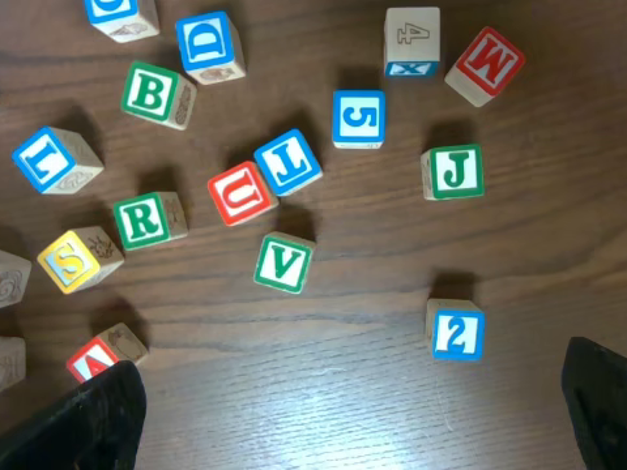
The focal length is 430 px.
Looking at this photo, what's the depth of pixel 455,283?
=> 10.9in, roughly.
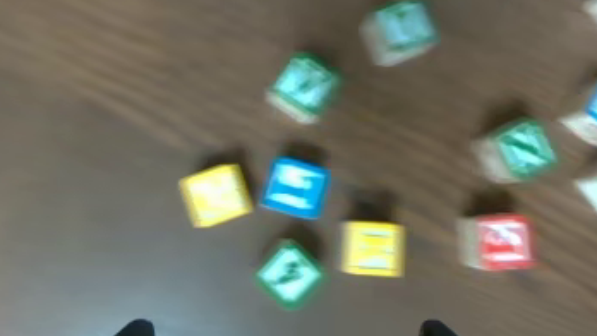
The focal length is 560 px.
Looking at this photo, what's the depth of pixel 441,78?
=> 14.7in, roughly.
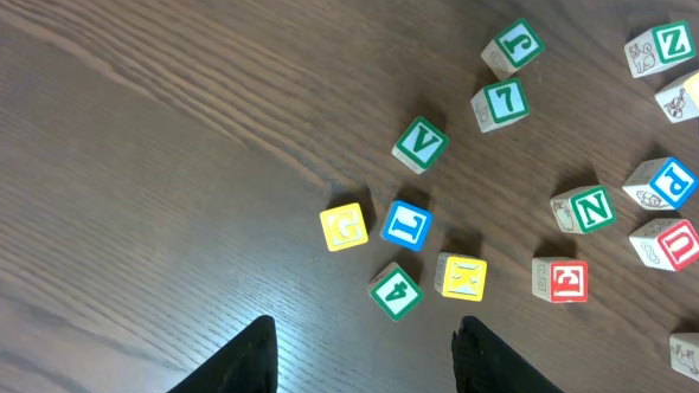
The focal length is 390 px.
Looking at this photo, what's the depth of pixel 180,111?
=> 12.6in, roughly.
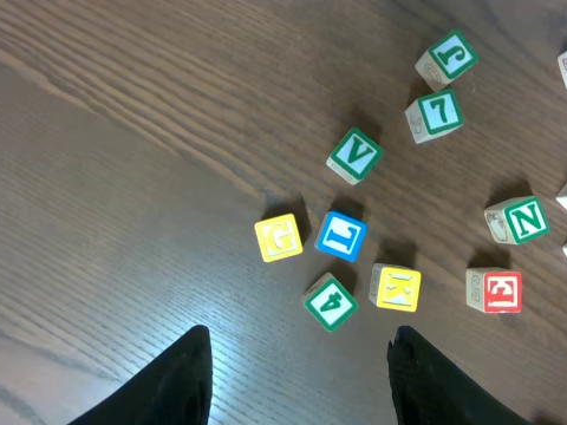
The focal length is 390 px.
Looking at this photo, what's the depth of pixel 323,285?
=> 11.1in, roughly.
